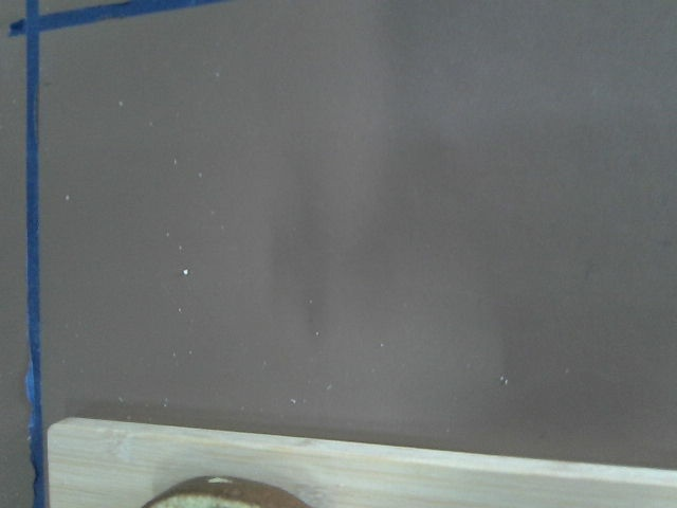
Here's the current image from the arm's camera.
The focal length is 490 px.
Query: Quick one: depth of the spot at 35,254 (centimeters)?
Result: Estimated at 30.7cm.
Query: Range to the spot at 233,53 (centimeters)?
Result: Estimated at 26.7cm.
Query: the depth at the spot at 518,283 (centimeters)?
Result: The camera is 22.9cm from the spot at 518,283.
